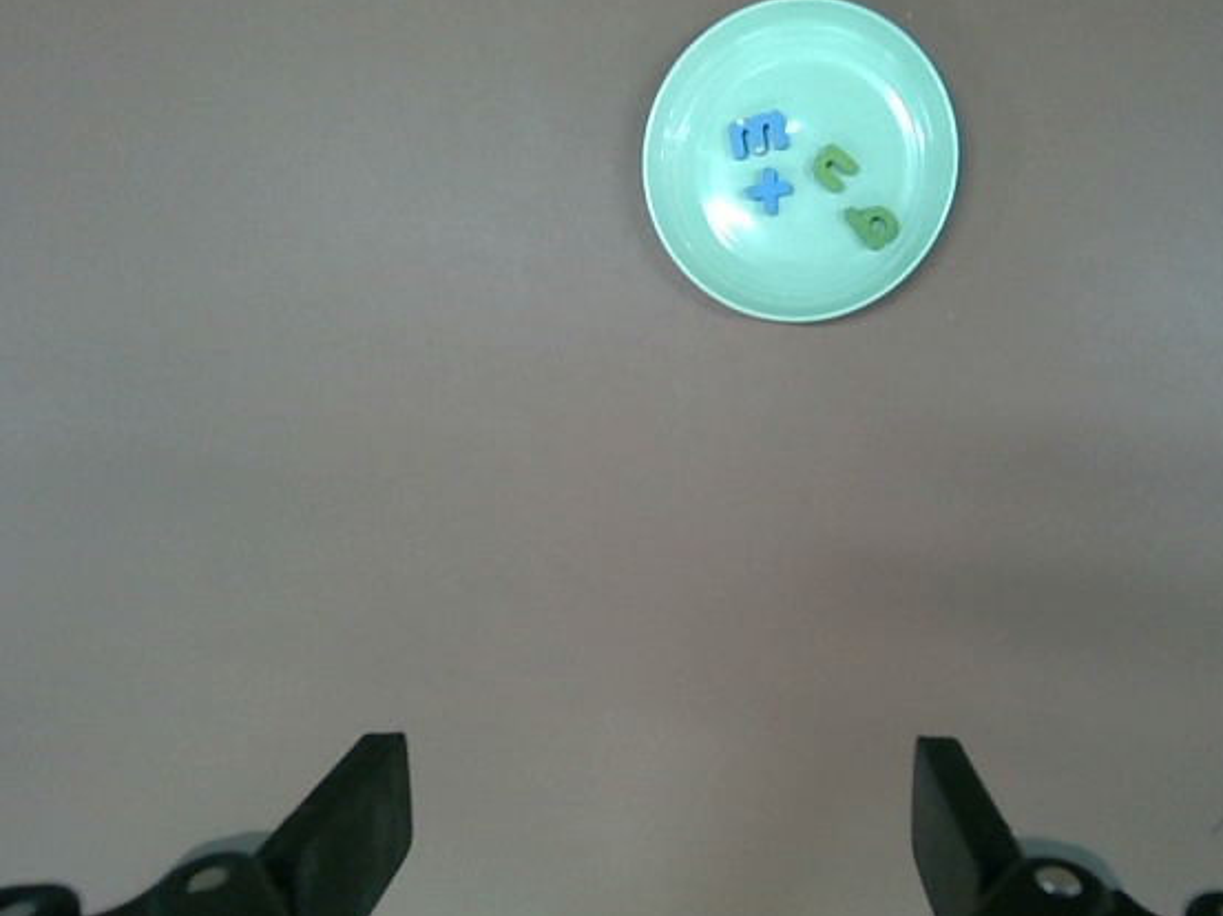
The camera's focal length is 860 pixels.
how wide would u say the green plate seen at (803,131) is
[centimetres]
Around 19.9 centimetres
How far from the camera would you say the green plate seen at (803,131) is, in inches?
Around 22.0 inches
